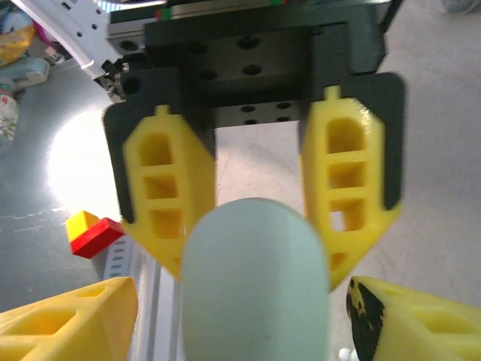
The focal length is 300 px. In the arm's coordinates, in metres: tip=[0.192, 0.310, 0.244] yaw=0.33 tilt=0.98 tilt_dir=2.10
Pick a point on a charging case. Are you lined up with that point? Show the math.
Charging case: at (254, 286)
Spot straight below the gripper: (241, 292)
Gap right in the picture ≈ 0.010 m
Gap up in the picture ≈ -0.002 m
Picture right, in the arm's axes = (cos(yaw), sin(yaw)) = (cos(0.33), sin(0.33)) = (0.946, 0.324)
Picture up, in the arm's axes = (-sin(yaw), cos(yaw)) = (-0.324, 0.946)
Move = gap right * picture right + gap up * picture up = 0.010 * (0.946, 0.324) + (-0.002) * (-0.324, 0.946) = (0.010, 0.001) m
New position = tip + move = (0.192, 0.310) + (0.010, 0.001) = (0.202, 0.311) m
Length of the move = sqrt(0.010^2 + 0.001^2) = 0.010 m
Lined up (within 0.02 m)? 0.010 < 0.02, so yes
